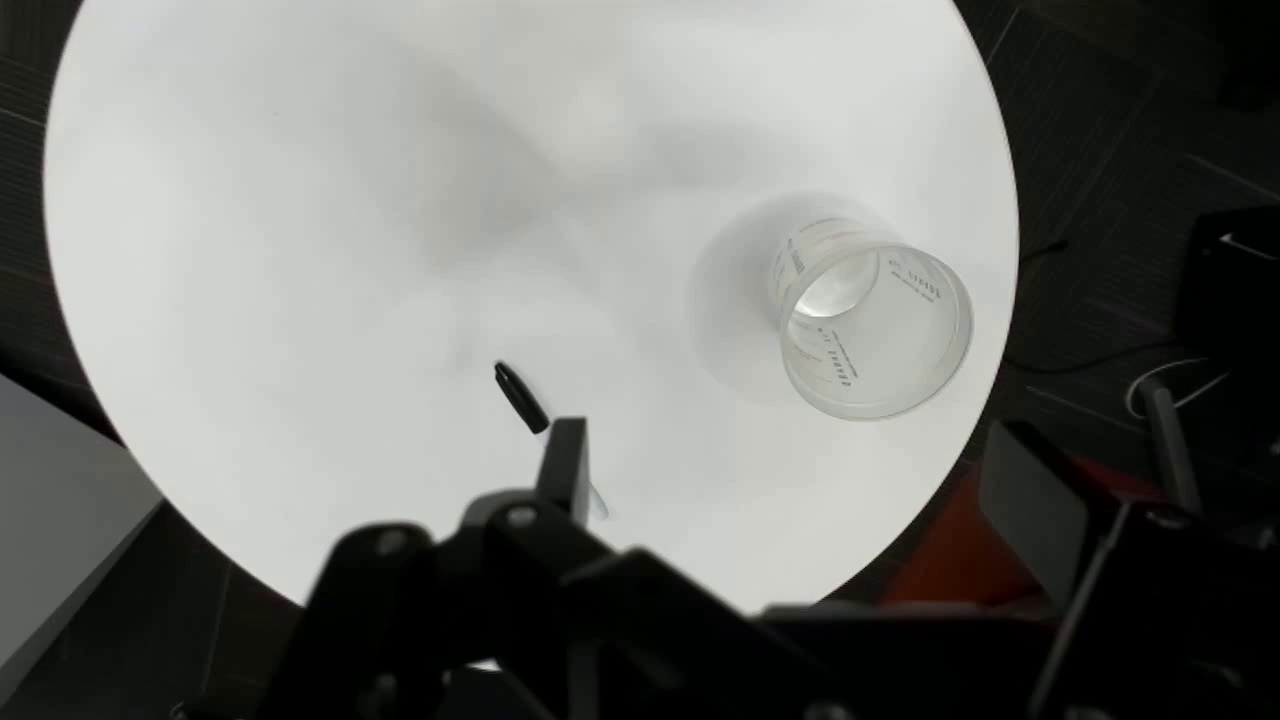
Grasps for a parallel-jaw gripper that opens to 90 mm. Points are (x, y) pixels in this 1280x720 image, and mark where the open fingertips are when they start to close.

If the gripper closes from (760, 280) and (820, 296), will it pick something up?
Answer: Yes

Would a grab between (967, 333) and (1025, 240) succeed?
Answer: No

